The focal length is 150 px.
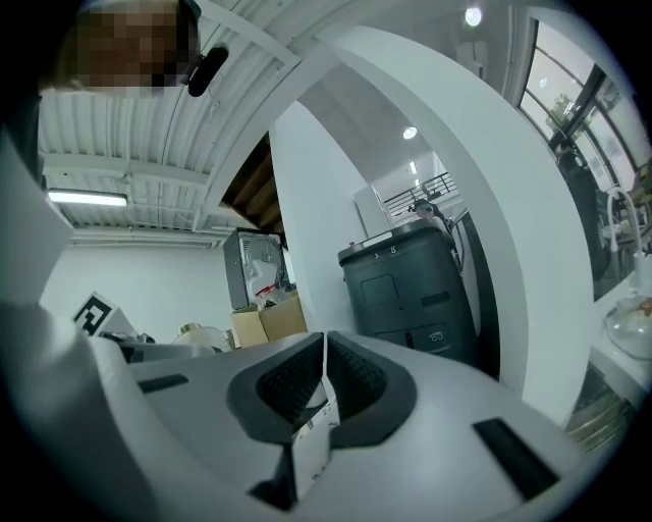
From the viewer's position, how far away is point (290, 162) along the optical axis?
1.08m

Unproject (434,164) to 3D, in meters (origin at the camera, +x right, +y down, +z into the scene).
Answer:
(3.924, -3.382, 4.391)

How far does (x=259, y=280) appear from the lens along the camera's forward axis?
151.0 centimetres

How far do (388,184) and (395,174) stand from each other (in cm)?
44.2

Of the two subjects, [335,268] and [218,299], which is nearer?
[335,268]

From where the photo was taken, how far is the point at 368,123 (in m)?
3.50

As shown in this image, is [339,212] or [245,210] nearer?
[339,212]

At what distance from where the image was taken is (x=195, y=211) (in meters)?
2.19

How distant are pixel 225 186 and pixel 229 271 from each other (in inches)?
43.19

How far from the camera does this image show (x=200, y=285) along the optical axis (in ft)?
8.67

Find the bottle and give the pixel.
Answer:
[196, 331]

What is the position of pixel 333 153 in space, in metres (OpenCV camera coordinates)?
(0.114, -1.606, 2.100)

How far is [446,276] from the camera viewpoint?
0.52 metres

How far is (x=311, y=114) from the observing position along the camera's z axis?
2123mm

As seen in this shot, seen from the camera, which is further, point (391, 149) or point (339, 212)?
point (391, 149)

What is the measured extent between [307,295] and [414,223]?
2.011ft

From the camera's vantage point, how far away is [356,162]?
4618mm

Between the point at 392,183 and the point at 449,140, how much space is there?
5.97m
